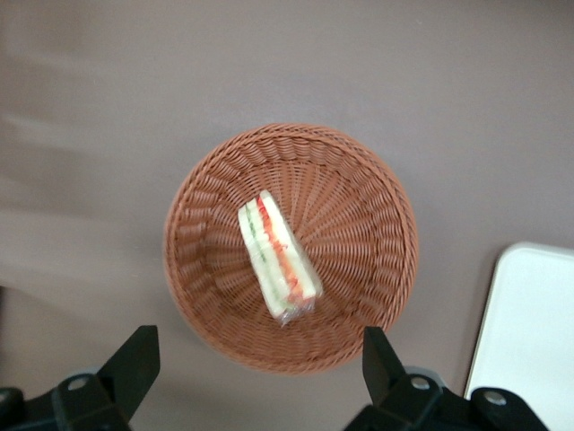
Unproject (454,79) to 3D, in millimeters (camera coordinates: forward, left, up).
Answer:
(435, -207, 177)

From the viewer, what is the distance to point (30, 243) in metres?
0.46

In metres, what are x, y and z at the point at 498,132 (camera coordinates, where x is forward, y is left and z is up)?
(0.441, -0.266, 0.112)

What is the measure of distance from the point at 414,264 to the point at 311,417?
0.26 m

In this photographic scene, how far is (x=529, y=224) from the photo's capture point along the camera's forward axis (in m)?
0.45

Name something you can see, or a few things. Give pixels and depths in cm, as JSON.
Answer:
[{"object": "sandwich", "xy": [276, 257], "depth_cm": 36.2}, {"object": "basket", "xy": [354, 242], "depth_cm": 43.8}]

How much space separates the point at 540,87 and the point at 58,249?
655mm

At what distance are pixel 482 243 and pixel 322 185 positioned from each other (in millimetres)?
226

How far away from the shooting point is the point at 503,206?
44.9cm

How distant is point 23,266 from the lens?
459 mm

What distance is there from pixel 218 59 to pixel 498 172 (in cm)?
38.5

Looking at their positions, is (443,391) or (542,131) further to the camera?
(542,131)

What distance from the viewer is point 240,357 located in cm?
41.4

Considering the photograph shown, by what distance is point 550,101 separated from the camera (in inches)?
17.20

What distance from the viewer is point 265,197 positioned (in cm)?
40.9

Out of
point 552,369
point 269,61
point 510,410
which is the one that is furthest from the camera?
point 552,369

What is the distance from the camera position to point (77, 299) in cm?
46.3

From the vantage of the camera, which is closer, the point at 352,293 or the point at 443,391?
the point at 443,391
